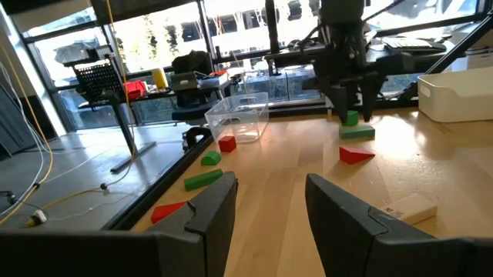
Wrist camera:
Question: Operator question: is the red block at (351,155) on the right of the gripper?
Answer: Yes.

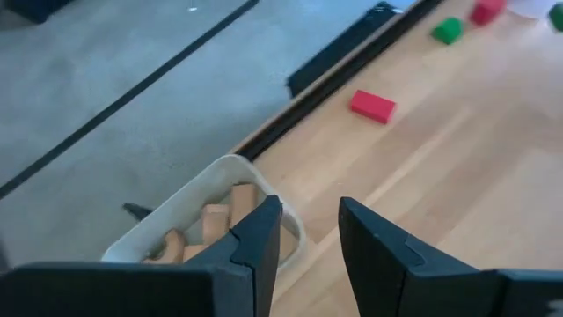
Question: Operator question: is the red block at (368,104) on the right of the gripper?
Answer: Yes.

